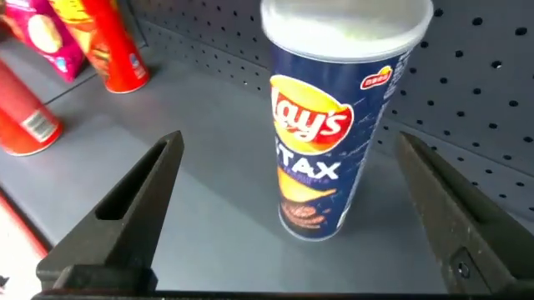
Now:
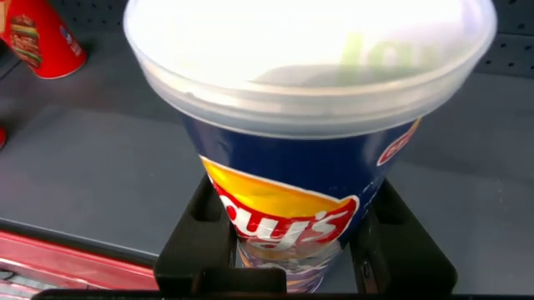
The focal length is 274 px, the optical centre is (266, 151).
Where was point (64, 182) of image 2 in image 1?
[76, 192]
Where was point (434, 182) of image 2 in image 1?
out of view
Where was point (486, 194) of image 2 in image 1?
out of view
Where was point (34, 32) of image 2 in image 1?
[107, 57]
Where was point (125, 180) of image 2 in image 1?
hidden
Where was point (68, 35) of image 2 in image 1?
[136, 61]
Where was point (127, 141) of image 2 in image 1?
hidden
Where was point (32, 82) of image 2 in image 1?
[103, 91]
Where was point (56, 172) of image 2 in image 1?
[76, 179]
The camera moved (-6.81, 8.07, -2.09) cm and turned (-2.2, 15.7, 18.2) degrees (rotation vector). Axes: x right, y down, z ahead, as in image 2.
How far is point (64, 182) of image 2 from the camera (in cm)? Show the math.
In image 1: (76, 192)
Lens distortion: small
Corrected for the turn = (76, 192) rotated by (2.2, -15.7, -18.2) degrees = (-31, 277)
Disparity in x = -31 − 64 = -95 px
Pixels from centre = -31 − 266 = -297 px
Depth = (focal length × move right − pixels from centre × move ahead) / disparity = (274 × (-6.81) − (-297) × (-2.09)) / (-95) = (-1865.94 − 620.73) / (-95) = -2486.67 / (-95) = 26.2 cm
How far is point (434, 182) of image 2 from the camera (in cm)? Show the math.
In image 1: out of view, so can't triangulate
Depth by eye ≈ 25.6 cm
